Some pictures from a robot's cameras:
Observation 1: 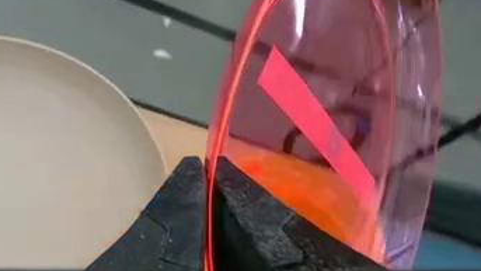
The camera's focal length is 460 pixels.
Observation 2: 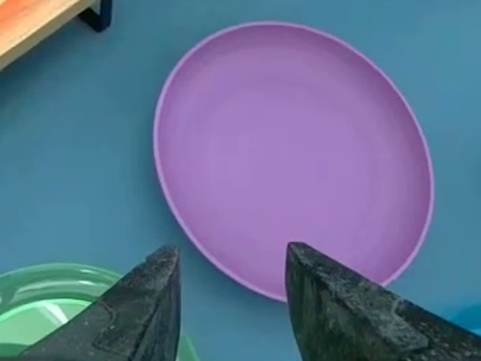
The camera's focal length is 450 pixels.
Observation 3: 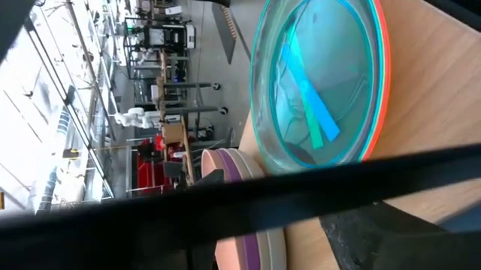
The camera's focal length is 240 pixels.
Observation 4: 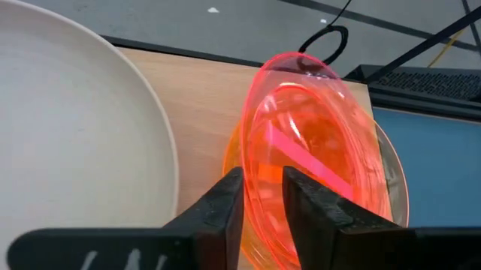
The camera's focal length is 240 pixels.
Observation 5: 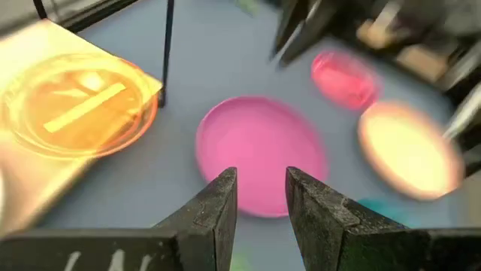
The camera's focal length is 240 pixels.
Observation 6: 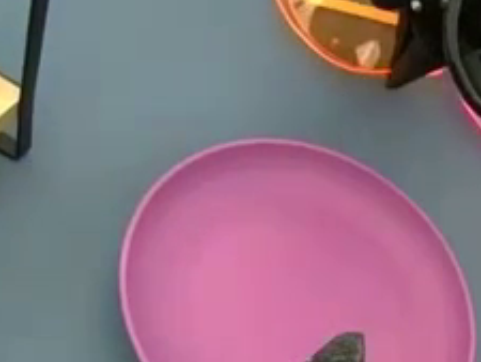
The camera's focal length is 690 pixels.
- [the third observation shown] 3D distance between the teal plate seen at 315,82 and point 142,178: 449.0 cm
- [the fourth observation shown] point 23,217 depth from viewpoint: 12.5 cm
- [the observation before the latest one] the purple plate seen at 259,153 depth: 37.1 cm
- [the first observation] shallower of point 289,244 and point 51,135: Point 289,244
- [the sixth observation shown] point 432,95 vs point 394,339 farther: Point 432,95
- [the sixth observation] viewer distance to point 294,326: 36.5 cm
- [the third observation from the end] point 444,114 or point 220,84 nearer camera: Point 220,84
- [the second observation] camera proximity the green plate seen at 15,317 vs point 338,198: The green plate seen at 15,317
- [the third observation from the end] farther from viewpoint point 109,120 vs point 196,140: Point 196,140
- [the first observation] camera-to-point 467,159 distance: 209.8 cm
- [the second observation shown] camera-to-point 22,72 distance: 27.3 cm
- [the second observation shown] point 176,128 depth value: 28.5 cm
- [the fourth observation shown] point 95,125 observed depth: 14.5 cm
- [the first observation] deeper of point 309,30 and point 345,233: Point 345,233
